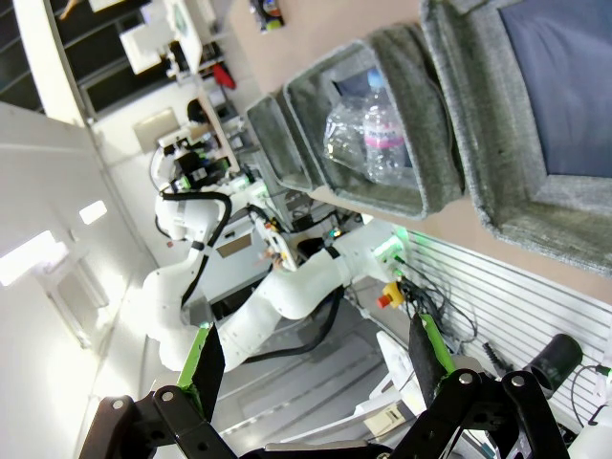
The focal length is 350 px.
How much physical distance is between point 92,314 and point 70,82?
13.403 feet

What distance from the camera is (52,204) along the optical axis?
9.613 feet

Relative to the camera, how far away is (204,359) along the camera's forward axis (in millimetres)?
115

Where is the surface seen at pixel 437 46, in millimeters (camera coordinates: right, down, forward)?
(111, -160, 244)

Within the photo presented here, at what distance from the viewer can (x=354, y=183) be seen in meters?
0.62

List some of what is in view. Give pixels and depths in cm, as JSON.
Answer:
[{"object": "pink-labelled bottle", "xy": [382, 139], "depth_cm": 43.5}]

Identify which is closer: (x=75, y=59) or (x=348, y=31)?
(x=348, y=31)

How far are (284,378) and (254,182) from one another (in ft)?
8.99

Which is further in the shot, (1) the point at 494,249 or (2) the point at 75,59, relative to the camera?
(2) the point at 75,59

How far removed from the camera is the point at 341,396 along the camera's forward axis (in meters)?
3.58

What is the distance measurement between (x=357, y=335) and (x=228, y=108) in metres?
3.83

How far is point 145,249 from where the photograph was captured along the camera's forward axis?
571.2cm

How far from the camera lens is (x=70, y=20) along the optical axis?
3.91 metres

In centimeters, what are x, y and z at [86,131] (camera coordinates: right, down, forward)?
(-380.2, -187.7, 506.9)

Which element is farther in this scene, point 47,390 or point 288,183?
point 47,390

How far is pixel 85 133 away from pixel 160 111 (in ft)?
4.66

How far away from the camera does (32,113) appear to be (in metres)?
3.08

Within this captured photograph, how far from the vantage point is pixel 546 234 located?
0.23 metres
